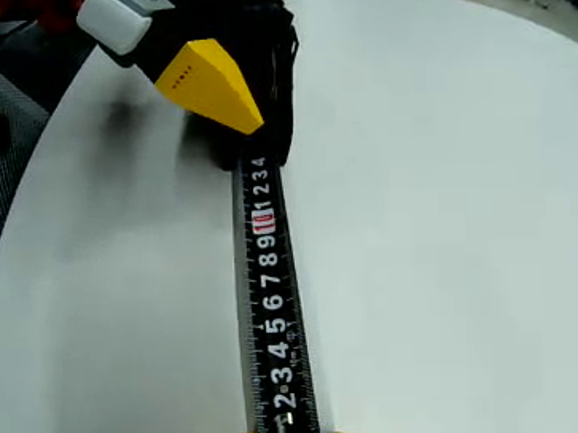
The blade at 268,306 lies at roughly 0.12 meters from the camera.
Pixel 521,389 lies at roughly 0.12 meters from the camera.
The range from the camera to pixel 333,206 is 0.17 meters.
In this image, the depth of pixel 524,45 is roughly 0.34 meters.
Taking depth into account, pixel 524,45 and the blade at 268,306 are 0.49 meters apart.
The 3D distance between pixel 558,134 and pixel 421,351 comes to 0.25 meters.
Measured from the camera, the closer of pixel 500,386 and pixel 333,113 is pixel 500,386.
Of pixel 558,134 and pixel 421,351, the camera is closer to pixel 421,351.
